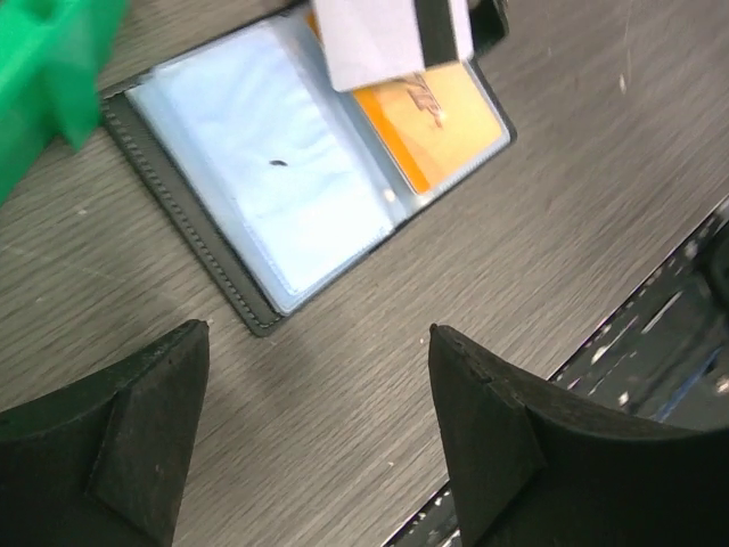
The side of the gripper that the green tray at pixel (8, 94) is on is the left.
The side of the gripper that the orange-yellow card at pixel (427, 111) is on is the right.
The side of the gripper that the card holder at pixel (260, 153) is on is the left.
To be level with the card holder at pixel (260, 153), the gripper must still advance 0.073 metres.
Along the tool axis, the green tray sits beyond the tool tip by 0.011 metres.
